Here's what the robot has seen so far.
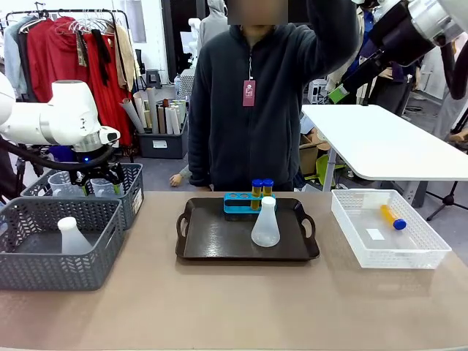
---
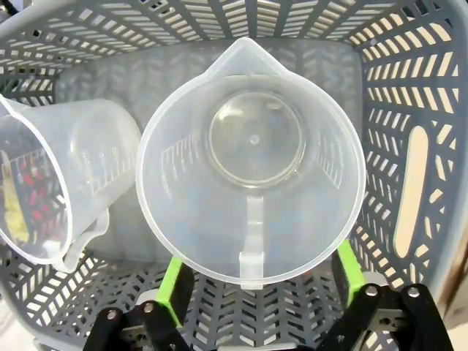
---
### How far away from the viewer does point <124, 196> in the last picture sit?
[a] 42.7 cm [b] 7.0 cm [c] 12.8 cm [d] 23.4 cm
d

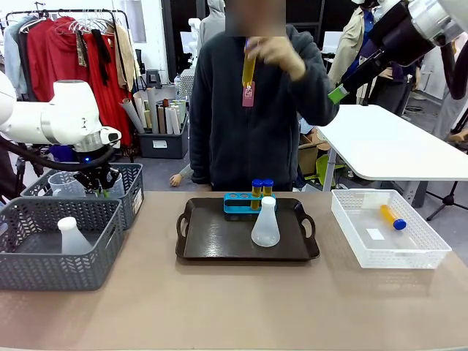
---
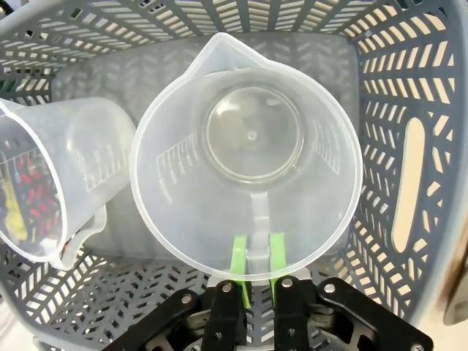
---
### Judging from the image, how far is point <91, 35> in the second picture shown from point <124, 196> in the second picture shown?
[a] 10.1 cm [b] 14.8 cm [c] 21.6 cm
b

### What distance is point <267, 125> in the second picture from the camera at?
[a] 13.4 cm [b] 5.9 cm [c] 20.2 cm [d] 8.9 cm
c

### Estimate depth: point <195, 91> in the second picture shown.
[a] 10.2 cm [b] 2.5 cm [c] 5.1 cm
a

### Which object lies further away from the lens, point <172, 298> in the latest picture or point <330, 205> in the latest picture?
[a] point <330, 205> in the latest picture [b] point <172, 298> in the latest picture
a

